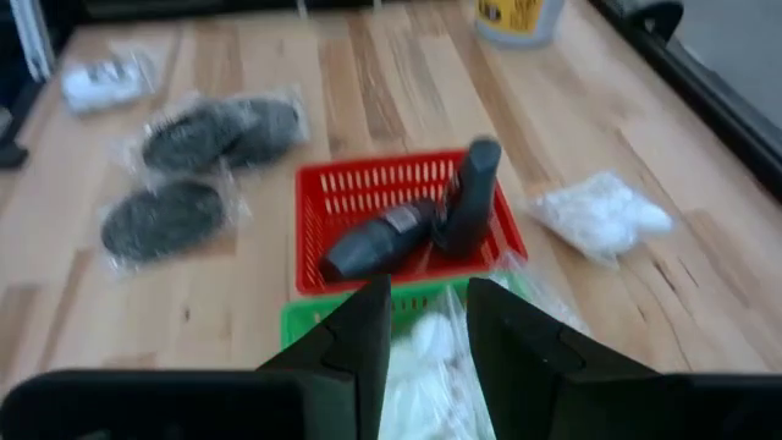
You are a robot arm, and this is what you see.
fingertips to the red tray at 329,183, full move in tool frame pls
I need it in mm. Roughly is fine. Left: 62 mm; down: 29 mm; forward: 219 mm.
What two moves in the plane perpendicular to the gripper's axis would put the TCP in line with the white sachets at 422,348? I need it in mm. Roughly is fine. Right: 7 mm; down: 94 mm.
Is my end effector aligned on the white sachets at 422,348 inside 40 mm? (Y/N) N.
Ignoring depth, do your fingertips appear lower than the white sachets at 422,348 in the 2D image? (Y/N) N.
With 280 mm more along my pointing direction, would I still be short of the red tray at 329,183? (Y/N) N.
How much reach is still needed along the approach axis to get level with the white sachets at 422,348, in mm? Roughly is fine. 93 mm.
